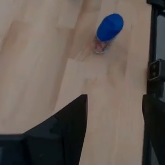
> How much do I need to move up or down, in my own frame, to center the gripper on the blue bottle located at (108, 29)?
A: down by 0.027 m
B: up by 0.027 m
B
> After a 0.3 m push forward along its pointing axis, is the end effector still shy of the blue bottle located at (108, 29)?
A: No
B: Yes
A
